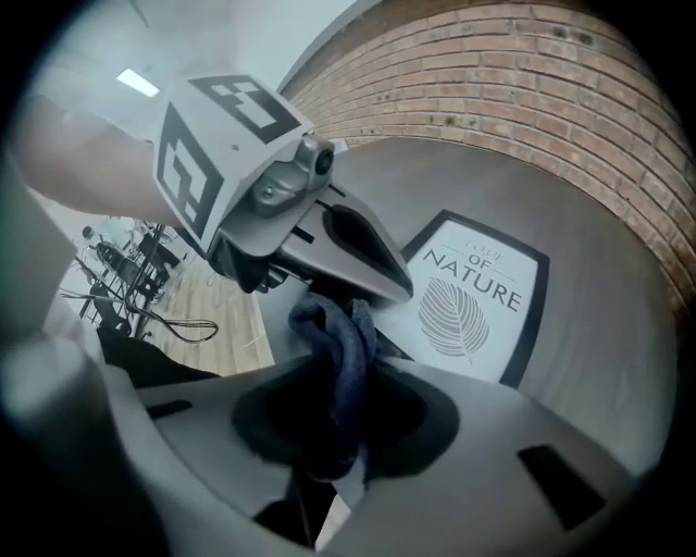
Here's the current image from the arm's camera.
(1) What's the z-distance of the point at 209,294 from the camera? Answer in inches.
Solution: 61.9
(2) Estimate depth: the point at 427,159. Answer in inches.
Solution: 15.3
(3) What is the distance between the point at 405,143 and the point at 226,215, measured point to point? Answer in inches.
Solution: 31.4
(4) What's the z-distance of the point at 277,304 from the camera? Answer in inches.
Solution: 7.4
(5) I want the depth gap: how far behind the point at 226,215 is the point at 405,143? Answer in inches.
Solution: 19.8
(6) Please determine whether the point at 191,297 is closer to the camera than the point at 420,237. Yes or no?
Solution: No
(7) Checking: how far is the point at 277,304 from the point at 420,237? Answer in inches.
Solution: 7.5
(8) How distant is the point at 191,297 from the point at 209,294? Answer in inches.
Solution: 16.6
